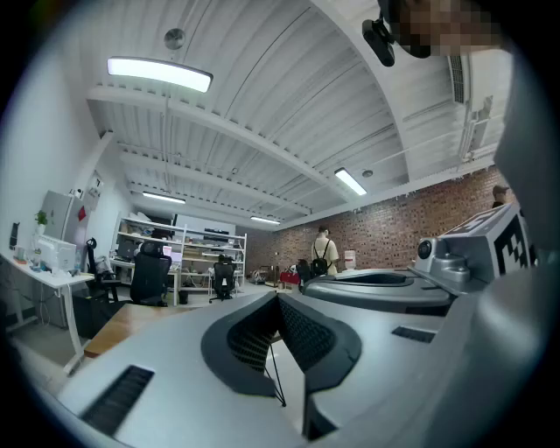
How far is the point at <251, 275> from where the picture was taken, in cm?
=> I'd say 610.8cm.
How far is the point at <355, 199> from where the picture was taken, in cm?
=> I'd say 335.2cm.
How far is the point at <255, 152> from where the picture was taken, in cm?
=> I'd say 219.8cm.
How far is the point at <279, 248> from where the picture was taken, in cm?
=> I'd say 551.1cm.
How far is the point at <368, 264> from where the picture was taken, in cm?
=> I'd say 277.3cm.
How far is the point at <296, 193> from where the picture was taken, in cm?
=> I'd say 363.8cm.
